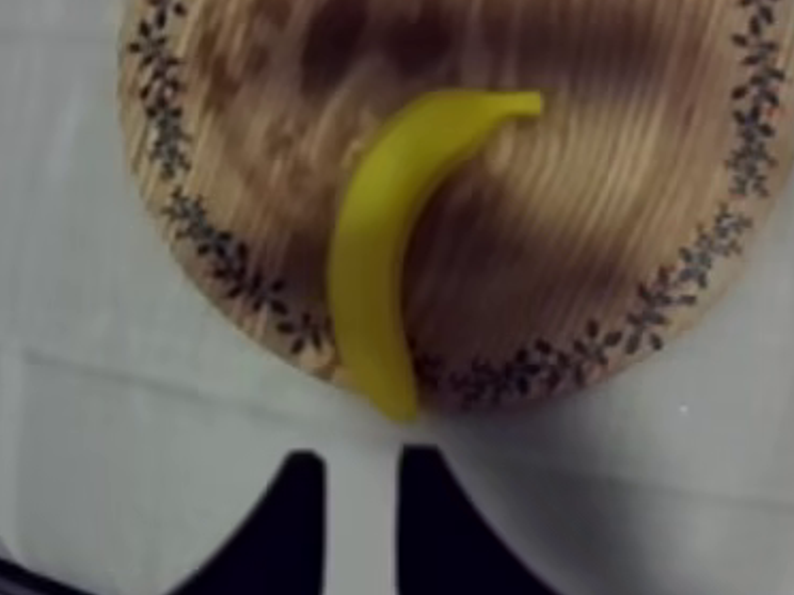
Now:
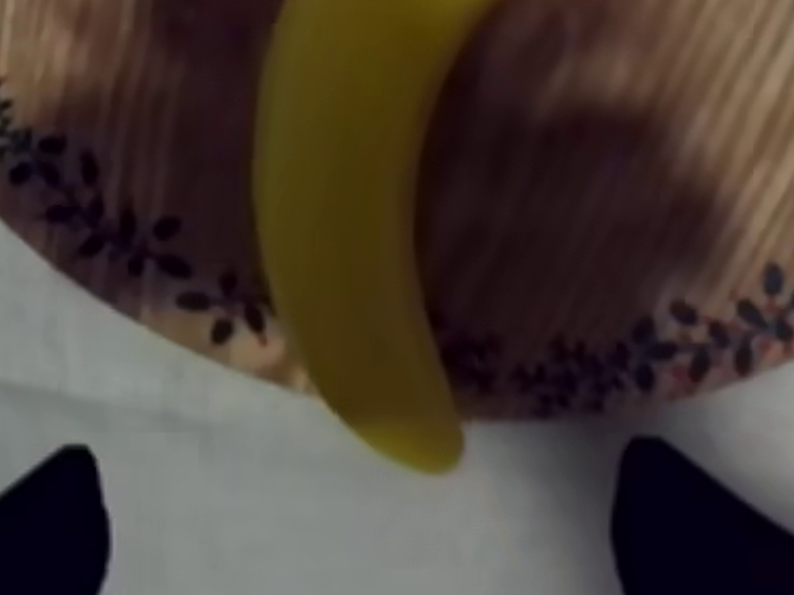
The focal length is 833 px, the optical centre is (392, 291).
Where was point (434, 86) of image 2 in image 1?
[414, 211]
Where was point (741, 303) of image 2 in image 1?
[575, 342]
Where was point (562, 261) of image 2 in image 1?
[478, 316]
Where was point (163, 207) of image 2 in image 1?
[278, 274]
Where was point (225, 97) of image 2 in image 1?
[318, 221]
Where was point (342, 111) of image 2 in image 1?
[372, 214]
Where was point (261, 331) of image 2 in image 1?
[319, 347]
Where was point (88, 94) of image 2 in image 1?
[248, 212]
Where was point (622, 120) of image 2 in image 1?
[510, 243]
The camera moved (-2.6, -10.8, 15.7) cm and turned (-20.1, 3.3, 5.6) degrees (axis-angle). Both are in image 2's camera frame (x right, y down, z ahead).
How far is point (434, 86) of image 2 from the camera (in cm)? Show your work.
In image 1: (414, 211)
Lens distortion: small
With the camera's turn undone = (414, 211) rotated by (20.1, -3.3, -5.6) degrees = (341, -107)
Shift in y = -107 − 86 = -193 px
Pixels from centre = -107 − 291 = -398 px
Depth = (focal length × move down − pixels from centre × move ahead) / shift = (833 × (-10.8) − (-398) × 15.7) / (-193) = (-8996.4 − (-6248.6)) / (-193) = -2747.8 / (-193) = 14.2 cm
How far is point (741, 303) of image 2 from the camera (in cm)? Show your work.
In image 1: (575, 342)
Lens distortion: too large to triangulate
Depth ≈ 17.7 cm
